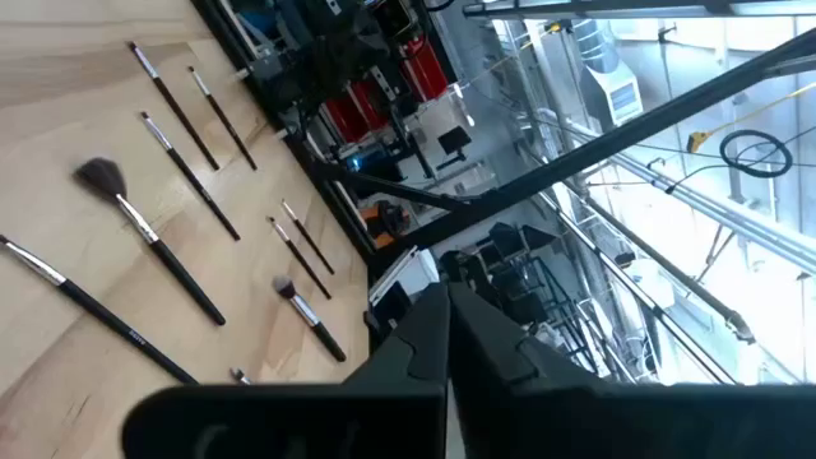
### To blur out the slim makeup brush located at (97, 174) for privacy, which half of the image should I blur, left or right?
left

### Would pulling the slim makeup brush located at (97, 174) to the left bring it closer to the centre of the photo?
no

